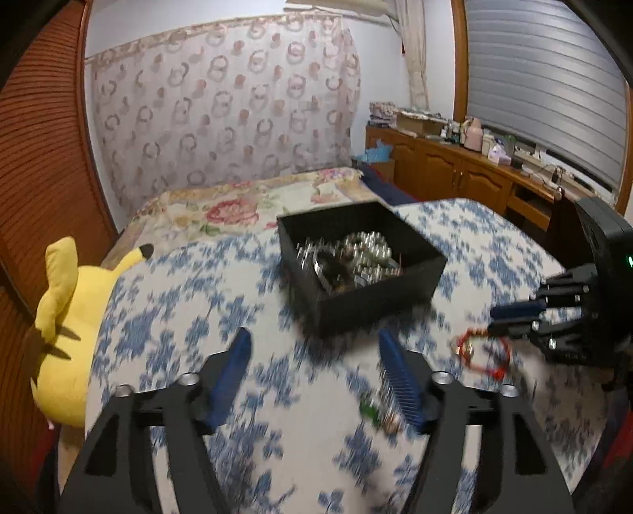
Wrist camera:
Operator: For the spot at pixel column 436, row 178 and the flowered quilt near column 222, row 206, whose distance to the camera is larger?
1: the flowered quilt near column 222, row 206 2: the spot at pixel column 436, row 178
Robot: 2
Operator: If you measured straight from the spot at pixel column 290, row 311 to the flowered quilt near column 222, row 206 with a ruler, what would you get?
1: 518 millimeters 2: 1039 millimeters 3: 1472 millimeters 4: 734 millimeters
Robot: 2
Operator: Say the depth of the spot at pixel column 296, row 152.
1: 1965 millimeters 2: 4763 millimeters 3: 3059 millimeters 4: 1262 millimeters
Robot: 1
Operator: Is the spot at pixel column 139, row 223 or the spot at pixel column 320, row 186 the nearer one?
1: the spot at pixel column 320, row 186 2: the spot at pixel column 139, row 223
Robot: 2
Operator: What distance separates the spot at pixel column 362, row 173 from the camera?
1: 2020 millimeters 2: 1374 millimeters
Robot: 2
